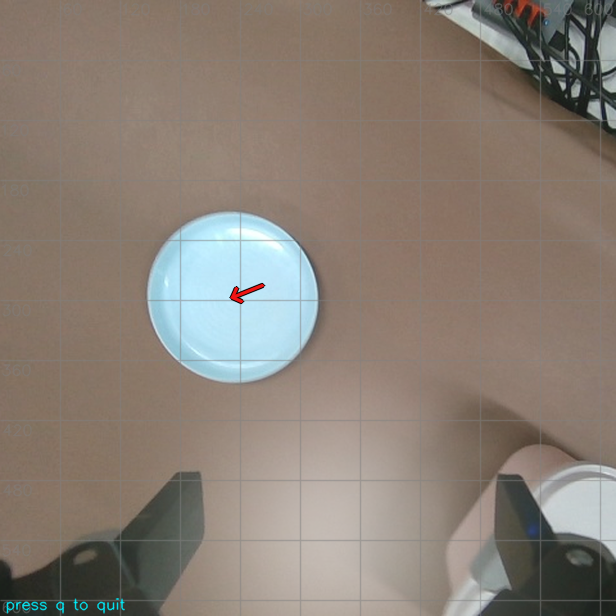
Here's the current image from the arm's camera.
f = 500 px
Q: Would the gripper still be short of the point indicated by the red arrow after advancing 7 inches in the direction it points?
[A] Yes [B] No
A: [A] Yes
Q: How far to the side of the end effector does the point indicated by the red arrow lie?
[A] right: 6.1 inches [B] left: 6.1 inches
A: [B] left: 6.1 inches
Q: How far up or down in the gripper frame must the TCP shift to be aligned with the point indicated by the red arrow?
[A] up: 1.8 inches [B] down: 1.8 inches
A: [A] up: 1.8 inches
